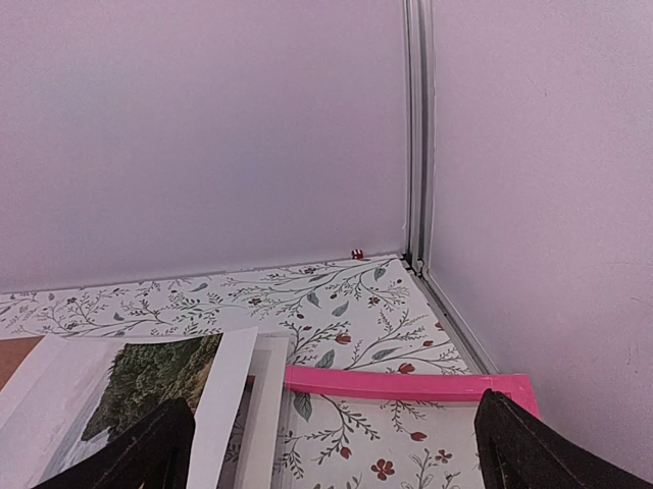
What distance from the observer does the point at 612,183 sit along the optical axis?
17.0 cm

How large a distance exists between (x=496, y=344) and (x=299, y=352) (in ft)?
0.692

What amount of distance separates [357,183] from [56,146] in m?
0.452

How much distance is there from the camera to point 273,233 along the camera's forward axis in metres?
0.495

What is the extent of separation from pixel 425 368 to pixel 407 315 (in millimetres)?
82

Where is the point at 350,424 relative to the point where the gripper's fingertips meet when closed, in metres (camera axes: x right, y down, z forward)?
(0.016, 0.091, 0.156)

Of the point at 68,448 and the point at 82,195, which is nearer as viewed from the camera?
the point at 68,448

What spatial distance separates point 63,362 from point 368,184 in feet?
1.493

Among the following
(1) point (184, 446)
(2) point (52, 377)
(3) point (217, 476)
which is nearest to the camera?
(1) point (184, 446)

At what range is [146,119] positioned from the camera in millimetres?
400

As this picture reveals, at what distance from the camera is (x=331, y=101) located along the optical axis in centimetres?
43.1

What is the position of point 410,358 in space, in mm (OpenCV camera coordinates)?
(78, 110, 312)

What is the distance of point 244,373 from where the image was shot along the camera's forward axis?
24.8cm

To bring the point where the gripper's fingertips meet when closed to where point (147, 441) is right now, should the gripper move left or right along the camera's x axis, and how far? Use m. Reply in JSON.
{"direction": "left", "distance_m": 0.048}

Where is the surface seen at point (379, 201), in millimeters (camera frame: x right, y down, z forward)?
(74, -60, 499)

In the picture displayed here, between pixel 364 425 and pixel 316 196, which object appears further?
pixel 316 196

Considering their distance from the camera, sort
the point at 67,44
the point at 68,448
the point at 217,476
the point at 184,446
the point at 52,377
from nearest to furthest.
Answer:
the point at 184,446 < the point at 217,476 < the point at 68,448 < the point at 52,377 < the point at 67,44

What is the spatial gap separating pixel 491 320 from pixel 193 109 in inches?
17.42

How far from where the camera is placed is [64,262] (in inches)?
18.00

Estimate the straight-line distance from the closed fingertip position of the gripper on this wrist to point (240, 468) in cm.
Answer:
16.2

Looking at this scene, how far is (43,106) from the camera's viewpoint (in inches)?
14.13

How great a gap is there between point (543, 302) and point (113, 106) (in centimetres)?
54.5

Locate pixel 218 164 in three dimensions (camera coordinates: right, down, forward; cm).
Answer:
(-14.6, -10.4, 44.2)

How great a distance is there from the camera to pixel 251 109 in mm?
420

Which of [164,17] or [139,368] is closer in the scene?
[139,368]

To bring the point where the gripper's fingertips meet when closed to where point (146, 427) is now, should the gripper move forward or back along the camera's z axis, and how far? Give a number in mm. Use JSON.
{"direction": "back", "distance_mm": 20}

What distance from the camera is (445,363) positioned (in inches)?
11.79
